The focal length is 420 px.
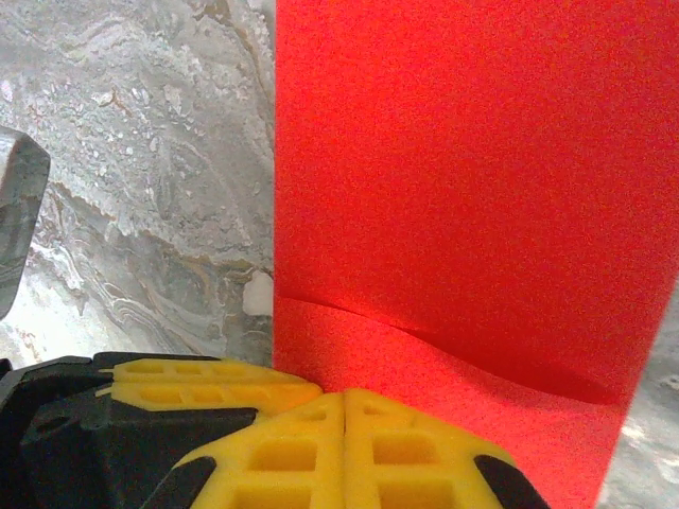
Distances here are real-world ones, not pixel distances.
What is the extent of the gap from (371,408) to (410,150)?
6.1cm

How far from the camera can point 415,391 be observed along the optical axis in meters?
0.117

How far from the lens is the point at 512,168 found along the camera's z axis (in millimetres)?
91

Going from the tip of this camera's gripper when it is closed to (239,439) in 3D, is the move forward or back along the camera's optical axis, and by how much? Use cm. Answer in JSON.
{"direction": "back", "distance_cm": 2.4}

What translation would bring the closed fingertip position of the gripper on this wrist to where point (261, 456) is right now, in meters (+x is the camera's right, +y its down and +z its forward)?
(-0.015, -0.001, -0.023)

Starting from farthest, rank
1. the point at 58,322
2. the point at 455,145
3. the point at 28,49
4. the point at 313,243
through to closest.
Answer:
1. the point at 58,322
2. the point at 28,49
3. the point at 313,243
4. the point at 455,145

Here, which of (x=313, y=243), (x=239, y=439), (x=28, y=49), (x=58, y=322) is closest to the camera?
(x=239, y=439)

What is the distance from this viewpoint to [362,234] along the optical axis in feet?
0.377

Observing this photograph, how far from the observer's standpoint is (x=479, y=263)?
0.100 m

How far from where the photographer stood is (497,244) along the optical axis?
3.79 inches

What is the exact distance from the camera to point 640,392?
0.088 meters

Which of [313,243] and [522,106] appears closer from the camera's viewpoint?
[522,106]

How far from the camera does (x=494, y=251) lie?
0.318 ft

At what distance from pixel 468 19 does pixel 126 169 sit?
0.138 meters

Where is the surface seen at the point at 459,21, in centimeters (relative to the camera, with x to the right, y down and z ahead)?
(2.6, -5.1, 8.9)

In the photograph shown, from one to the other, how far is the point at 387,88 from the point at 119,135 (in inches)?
4.60

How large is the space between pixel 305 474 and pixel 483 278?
0.063 m

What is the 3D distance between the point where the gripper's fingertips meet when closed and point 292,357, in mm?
50

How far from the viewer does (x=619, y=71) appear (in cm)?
7.7

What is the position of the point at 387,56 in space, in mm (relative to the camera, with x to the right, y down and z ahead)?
(11, -48, 99)

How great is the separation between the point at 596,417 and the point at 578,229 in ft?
0.143

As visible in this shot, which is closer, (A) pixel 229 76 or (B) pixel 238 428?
(B) pixel 238 428

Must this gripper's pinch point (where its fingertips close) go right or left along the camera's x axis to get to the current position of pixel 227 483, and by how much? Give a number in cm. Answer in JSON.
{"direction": "left", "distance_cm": 1.7}

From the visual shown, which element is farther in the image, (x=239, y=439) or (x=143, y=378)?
(x=143, y=378)

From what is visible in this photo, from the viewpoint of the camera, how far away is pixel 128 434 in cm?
8.7

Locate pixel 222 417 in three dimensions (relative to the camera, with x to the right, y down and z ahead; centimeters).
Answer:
(-2.8, 3.8, 9.8)

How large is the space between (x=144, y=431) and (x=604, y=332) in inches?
3.99
